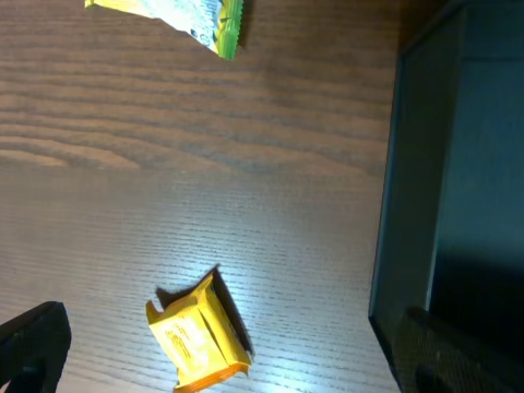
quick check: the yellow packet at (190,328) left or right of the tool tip Left for the yellow packet at (190,328).
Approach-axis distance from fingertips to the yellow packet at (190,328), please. About 0.109 m along the axis.
